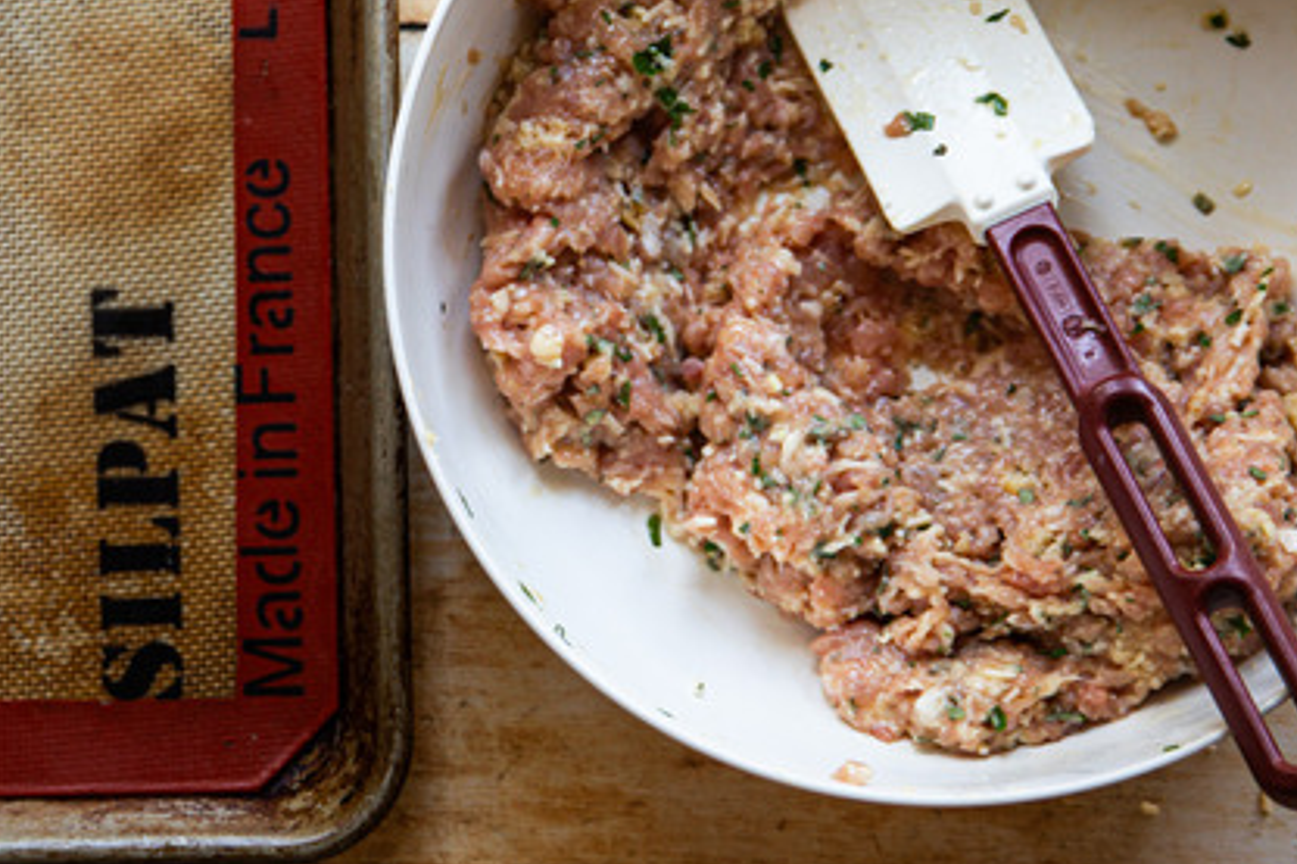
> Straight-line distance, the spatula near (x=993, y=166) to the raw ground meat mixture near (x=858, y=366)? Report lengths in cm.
Around 6.1 cm.
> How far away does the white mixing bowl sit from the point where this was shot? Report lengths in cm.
Around 56.8 cm.
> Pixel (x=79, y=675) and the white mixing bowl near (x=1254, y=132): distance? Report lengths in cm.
The distance is about 32.8 cm.
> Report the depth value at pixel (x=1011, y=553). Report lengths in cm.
Somewhere near 52.9 cm.
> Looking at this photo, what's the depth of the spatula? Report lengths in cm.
The camera is 53.8 cm from the spatula.
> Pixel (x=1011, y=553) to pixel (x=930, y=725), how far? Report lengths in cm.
approx 4.5 cm
